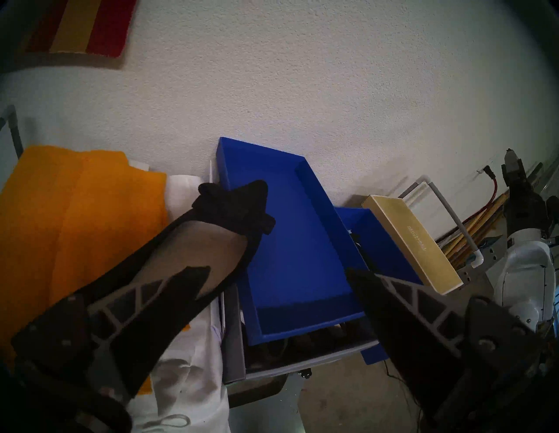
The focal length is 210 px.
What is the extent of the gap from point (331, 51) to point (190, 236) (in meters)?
0.308

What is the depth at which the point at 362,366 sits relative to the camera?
136.4 centimetres

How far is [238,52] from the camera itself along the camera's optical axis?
247 millimetres

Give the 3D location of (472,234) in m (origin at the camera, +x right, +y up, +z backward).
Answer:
(1.448, -0.144, -1.371)

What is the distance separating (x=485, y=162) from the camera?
27.39 inches

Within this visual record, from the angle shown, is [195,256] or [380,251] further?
[380,251]

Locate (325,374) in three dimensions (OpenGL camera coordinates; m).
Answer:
(0.304, -1.011, -1.236)

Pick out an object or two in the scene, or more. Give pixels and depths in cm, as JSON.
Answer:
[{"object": "gold-tan box", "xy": [414, 241], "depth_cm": 47.4}]

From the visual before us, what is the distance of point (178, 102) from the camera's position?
10.89 inches

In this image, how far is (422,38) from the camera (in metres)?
0.272

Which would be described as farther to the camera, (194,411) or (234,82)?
(234,82)

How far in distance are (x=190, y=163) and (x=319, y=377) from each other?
1.445 m

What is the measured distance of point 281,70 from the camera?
281mm

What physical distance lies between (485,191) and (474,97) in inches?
35.57

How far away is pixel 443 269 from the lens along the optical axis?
44.7 cm

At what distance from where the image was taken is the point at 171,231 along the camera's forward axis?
0.605 feet

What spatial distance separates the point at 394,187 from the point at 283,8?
0.581m

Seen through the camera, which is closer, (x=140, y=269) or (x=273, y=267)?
(x=140, y=269)
